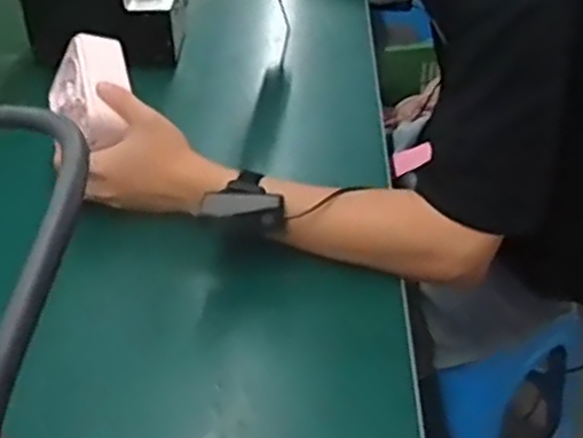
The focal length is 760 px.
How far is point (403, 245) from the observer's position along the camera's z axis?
2.099ft

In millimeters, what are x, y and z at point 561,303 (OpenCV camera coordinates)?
(323, 100, 901)

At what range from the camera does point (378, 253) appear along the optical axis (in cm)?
65.4

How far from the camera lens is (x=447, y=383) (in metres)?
0.980

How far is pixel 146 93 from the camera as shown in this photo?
3.289 feet

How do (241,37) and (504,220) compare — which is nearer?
(504,220)

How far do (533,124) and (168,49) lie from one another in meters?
0.494

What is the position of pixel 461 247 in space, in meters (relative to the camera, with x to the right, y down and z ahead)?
(0.141, 0.023, 0.629)

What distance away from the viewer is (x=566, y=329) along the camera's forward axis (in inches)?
44.76

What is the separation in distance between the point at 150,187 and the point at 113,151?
4.7cm

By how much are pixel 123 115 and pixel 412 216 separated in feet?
0.935

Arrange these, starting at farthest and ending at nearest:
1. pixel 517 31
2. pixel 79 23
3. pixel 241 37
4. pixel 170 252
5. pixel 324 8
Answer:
pixel 241 37 → pixel 324 8 → pixel 79 23 → pixel 170 252 → pixel 517 31

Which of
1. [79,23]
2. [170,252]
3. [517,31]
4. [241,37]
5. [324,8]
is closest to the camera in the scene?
[517,31]

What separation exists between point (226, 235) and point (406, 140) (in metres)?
0.456

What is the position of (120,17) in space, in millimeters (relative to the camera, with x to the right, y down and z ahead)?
(-212, -250, 934)

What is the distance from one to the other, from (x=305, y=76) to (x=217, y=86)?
32.0 cm

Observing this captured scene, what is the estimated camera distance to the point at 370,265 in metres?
0.664

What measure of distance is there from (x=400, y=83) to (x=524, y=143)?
1086 mm

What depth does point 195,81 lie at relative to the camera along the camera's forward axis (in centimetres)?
152.3

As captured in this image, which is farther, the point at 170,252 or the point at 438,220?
the point at 170,252

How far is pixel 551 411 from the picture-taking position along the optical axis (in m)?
1.384

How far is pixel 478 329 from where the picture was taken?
0.925 metres
